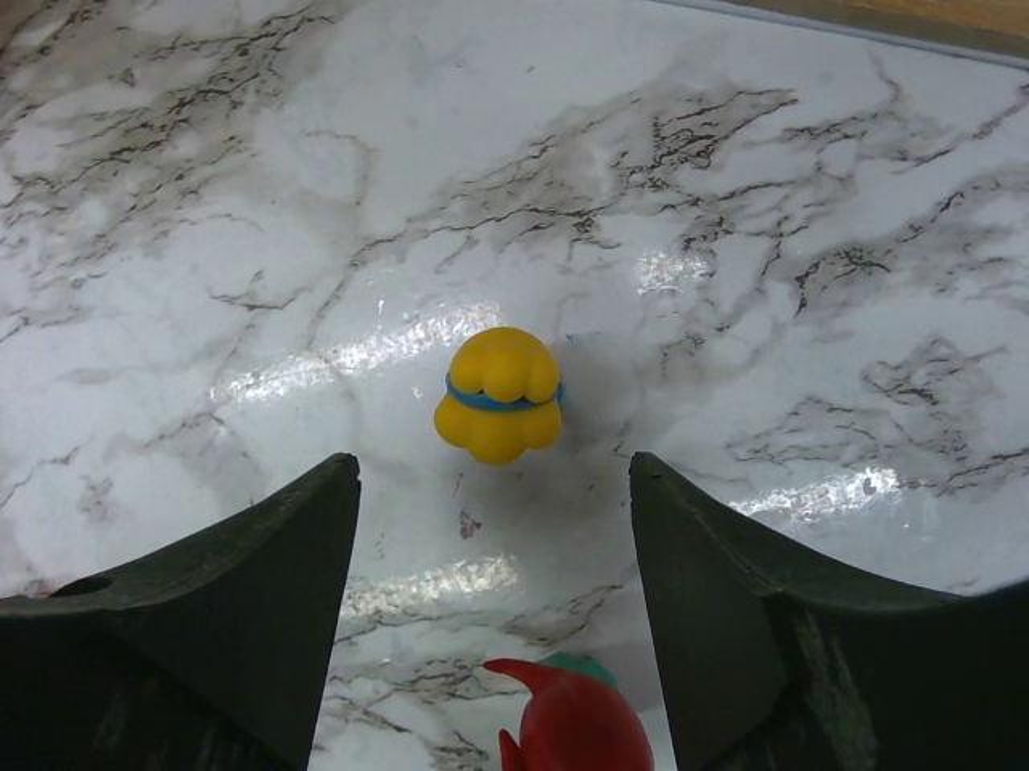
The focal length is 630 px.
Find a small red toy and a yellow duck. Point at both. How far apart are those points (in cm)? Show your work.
Small red toy: pixel (581, 726), depth ≈ 14.8 cm
Yellow duck: pixel (499, 410), depth ≈ 14.9 cm
Difference in the image plane ≈ 7.7 cm
Depth difference = 14.9 - 14.8 = 0.1 cm
Straight-line distance = √(difference in the image plane² + depth difference²) = √(7.7² + 0.1²) = 7.7 cm
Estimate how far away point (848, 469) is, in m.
0.174
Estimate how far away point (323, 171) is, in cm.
19.6
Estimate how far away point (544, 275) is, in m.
0.186
